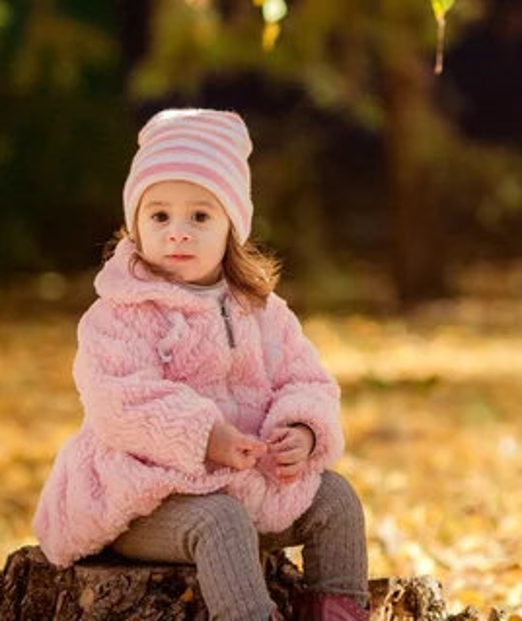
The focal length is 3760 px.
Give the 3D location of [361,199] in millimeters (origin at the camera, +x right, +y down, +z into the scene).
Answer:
(940, -1040, 35191)

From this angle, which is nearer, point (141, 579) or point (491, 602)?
point (141, 579)

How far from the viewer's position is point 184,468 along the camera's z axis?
7.53m

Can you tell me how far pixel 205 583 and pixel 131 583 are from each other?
0.41m

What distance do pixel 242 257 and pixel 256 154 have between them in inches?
764

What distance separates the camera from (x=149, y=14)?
108 feet

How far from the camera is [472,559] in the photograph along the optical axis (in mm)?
11857

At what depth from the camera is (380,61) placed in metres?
23.8

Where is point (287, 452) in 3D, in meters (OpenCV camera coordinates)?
(0.05, 0.29, 7.59)

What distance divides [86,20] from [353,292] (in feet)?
17.2

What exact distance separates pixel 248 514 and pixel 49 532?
1.76 ft

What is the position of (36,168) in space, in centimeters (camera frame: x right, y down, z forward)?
(-165, -105, 2767)

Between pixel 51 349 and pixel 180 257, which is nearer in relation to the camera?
pixel 180 257

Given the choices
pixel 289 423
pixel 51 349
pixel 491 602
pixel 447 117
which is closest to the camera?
pixel 289 423

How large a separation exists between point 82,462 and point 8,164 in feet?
64.4

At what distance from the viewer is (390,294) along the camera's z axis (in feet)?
87.3

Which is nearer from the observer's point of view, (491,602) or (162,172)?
(162,172)

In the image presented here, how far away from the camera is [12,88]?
2733 centimetres

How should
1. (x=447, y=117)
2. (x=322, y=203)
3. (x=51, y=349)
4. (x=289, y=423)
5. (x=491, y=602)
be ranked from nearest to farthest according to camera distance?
1. (x=289, y=423)
2. (x=491, y=602)
3. (x=51, y=349)
4. (x=447, y=117)
5. (x=322, y=203)

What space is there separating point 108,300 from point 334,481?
0.62 metres

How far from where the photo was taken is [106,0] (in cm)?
3132

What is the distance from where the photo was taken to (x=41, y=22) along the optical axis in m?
24.6

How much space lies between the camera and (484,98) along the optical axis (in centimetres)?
3514
